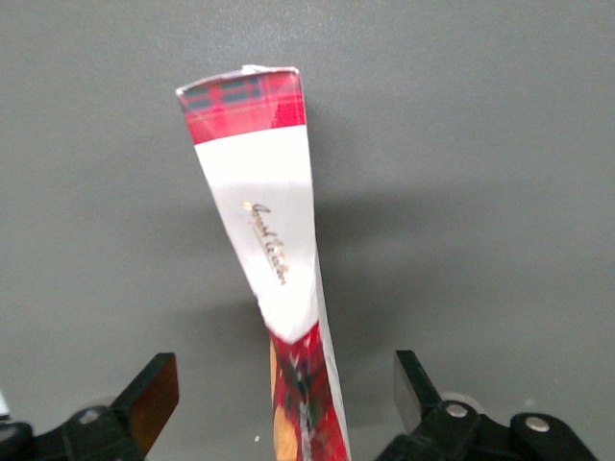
The camera sees the spot at (388, 391) at a depth of 28.2 centimetres.
The camera sees the spot at (577, 230) at a depth of 24.6 centimetres.
Relative to the camera, the spot at (388, 410) sits at a depth of 28.7 centimetres.
Measured point to point, the spot at (94, 215) and the spot at (342, 205) are 15.9 centimetres apart.
In camera coordinates, the spot at (418, 352) has a depth of 27.2 centimetres.
The spot at (546, 336) is at a depth of 26.9 centimetres.
The distance between the camera and the spot at (342, 205) comes out to 23.9 centimetres.
As the crow flies, the spot at (388, 410) to the spot at (577, 230) is 18.6 centimetres.
